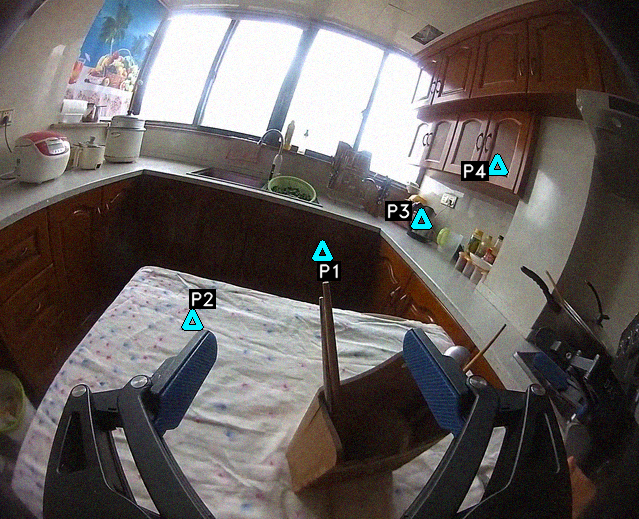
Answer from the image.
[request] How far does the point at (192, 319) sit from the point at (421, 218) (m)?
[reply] 1.43
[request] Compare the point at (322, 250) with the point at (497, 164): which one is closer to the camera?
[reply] point at (497, 164)
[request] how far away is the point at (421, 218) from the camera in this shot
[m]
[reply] 1.42
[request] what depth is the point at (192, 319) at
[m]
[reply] 0.39
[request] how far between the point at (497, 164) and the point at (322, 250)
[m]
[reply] 1.06
